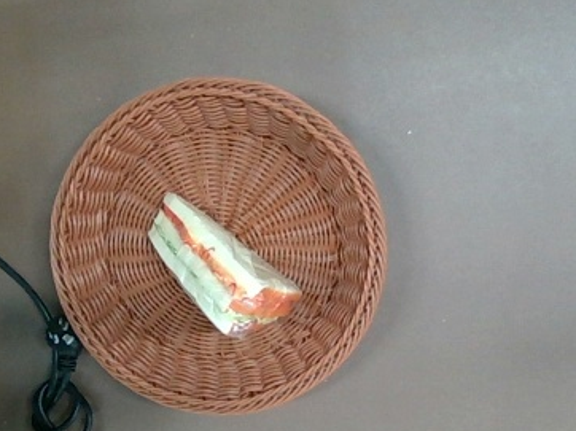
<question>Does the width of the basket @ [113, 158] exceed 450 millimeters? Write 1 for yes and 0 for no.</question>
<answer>0</answer>
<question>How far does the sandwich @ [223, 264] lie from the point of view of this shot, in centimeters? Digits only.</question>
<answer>48.8</answer>
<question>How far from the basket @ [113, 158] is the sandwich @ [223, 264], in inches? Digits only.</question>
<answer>5.9</answer>
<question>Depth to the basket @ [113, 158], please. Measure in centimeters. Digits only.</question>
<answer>54.1</answer>
